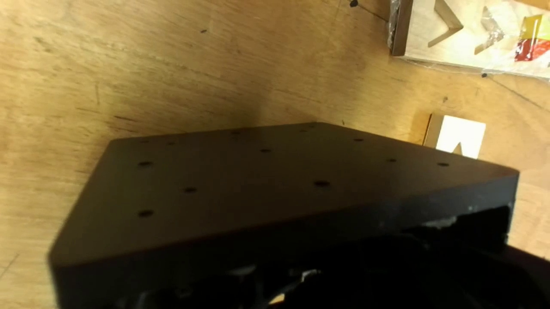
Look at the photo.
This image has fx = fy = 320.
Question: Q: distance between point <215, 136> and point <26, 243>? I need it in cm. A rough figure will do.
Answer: about 12 cm

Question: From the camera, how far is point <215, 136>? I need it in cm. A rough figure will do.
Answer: about 18 cm

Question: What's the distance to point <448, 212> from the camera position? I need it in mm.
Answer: about 91 mm

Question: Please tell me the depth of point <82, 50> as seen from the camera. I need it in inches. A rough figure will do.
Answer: about 6 in

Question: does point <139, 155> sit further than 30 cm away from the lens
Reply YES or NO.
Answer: NO

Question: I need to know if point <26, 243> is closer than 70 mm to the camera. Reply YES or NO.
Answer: NO

